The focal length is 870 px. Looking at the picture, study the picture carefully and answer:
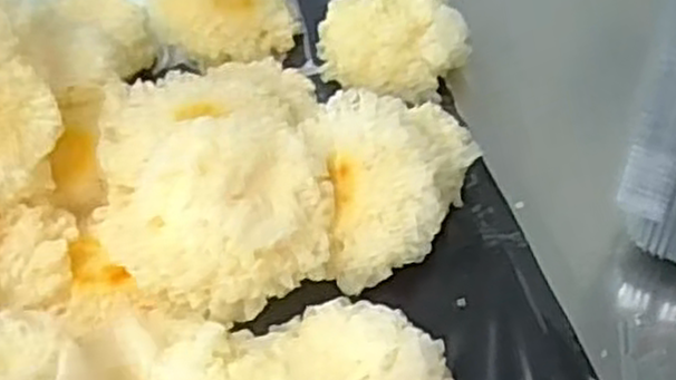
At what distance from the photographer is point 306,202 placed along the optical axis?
576 mm

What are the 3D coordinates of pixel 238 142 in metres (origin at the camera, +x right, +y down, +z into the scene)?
(-0.065, -0.031, 0.572)

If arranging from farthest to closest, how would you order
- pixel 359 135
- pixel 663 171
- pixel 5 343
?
pixel 359 135 > pixel 663 171 > pixel 5 343

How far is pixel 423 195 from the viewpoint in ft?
1.881

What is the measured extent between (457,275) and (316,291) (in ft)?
0.332

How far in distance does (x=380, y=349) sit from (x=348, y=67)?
0.962ft

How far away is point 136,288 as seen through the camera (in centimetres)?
56.6

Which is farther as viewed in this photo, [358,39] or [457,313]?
[358,39]

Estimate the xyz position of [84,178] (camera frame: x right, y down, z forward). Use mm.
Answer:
(-188, -8, 657)

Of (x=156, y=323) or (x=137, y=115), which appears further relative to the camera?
(x=137, y=115)

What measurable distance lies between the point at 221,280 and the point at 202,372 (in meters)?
0.061

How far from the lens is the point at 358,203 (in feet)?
1.925

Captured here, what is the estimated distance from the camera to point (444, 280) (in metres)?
0.603

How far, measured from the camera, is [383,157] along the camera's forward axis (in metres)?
0.588

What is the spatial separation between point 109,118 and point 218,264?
0.159 meters

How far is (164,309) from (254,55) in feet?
0.900

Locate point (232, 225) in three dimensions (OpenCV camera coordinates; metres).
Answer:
(-0.066, 0.023, 0.551)

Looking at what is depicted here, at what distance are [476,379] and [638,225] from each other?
15.2 cm

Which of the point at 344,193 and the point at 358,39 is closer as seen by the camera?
the point at 344,193

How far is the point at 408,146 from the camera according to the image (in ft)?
1.930

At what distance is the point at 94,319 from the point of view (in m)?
0.576

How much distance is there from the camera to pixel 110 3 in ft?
2.617

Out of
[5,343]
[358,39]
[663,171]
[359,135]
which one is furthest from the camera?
[358,39]
